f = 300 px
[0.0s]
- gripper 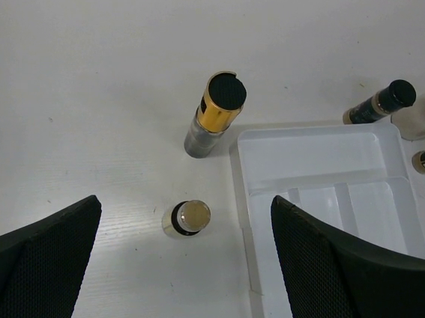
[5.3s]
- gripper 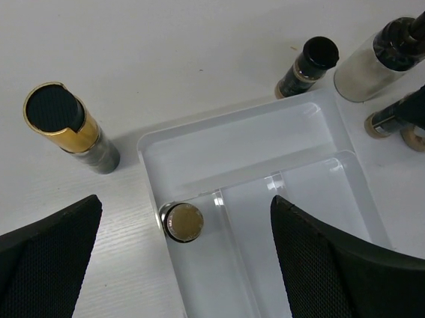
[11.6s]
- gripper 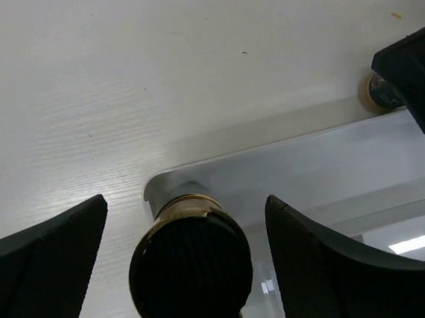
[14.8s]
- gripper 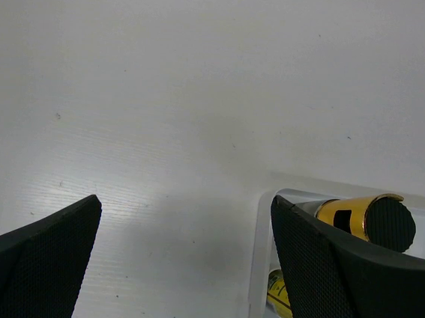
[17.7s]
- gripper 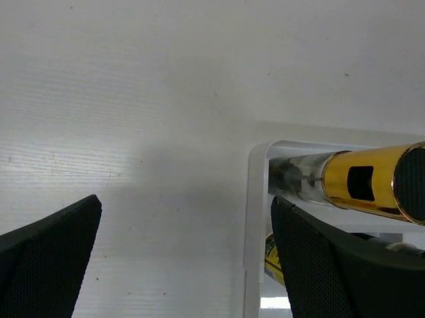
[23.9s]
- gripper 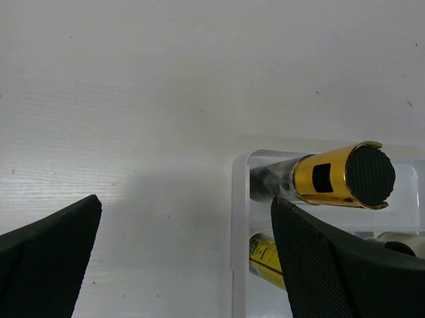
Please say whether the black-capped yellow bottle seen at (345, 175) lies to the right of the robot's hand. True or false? true
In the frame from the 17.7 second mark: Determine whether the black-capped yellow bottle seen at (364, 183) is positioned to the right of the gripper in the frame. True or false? true
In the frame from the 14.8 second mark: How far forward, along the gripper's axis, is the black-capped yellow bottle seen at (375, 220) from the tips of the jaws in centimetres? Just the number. 1.3
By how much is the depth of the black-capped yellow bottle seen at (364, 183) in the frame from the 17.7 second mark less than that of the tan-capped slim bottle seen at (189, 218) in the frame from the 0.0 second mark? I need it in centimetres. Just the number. 9.8
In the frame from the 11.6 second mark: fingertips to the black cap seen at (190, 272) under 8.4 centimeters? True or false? true
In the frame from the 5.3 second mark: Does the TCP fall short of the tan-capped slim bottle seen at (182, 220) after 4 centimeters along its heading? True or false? false
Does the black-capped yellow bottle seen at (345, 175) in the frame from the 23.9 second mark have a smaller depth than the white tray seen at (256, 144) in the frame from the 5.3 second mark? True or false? true
